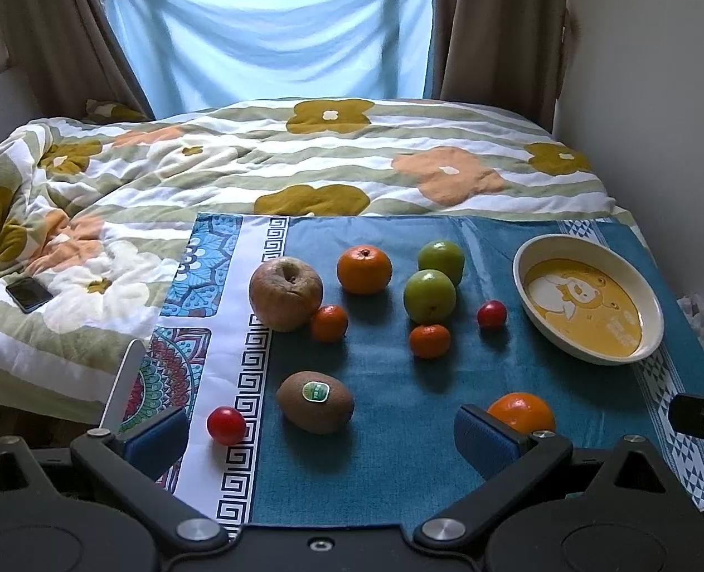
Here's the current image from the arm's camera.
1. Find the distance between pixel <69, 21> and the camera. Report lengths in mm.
Looks like 1090 mm.
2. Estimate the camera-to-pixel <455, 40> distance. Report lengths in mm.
Maybe 1323 mm.
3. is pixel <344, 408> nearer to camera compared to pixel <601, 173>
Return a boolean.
true
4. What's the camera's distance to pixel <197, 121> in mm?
1208 mm from the camera.
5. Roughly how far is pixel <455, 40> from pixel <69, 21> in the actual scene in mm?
Close to 1485 mm.
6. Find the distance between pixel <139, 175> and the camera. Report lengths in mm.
About 1021 mm.
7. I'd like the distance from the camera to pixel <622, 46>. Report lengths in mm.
Roughly 940 mm.
